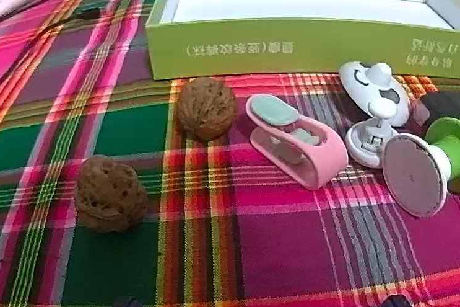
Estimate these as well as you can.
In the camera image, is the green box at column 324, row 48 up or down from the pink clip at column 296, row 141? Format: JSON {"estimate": "up"}
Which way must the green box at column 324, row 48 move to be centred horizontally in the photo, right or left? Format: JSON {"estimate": "left"}
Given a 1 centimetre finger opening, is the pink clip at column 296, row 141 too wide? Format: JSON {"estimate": true}
